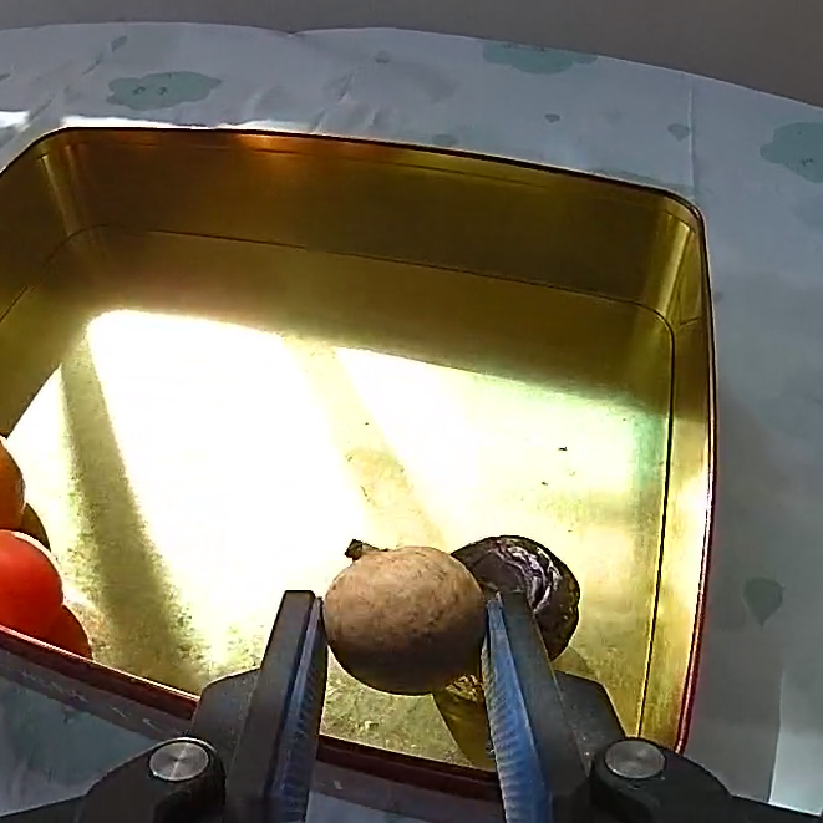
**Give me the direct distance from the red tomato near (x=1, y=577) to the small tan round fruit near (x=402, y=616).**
About 11.0 cm apart.

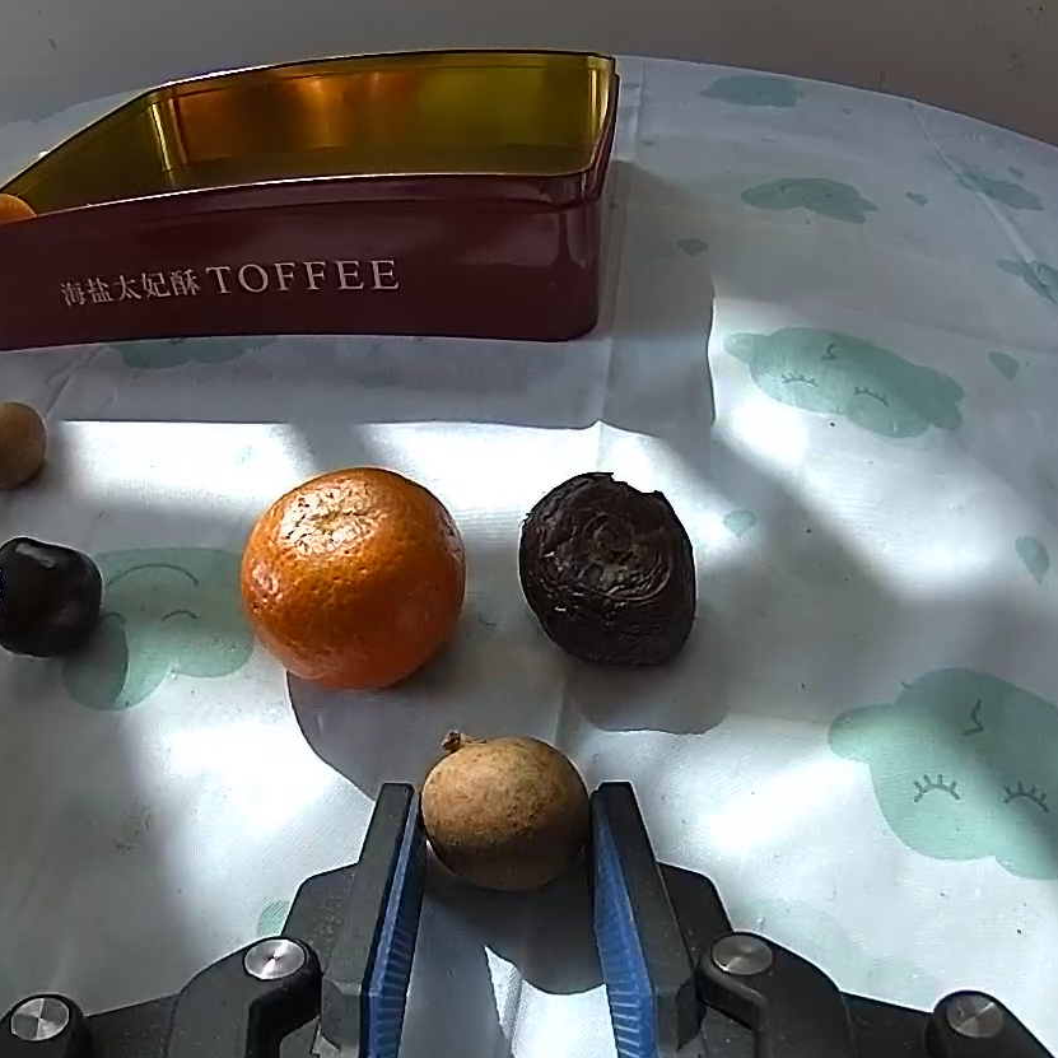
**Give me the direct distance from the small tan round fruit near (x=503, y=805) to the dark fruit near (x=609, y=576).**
About 4.9 cm apart.

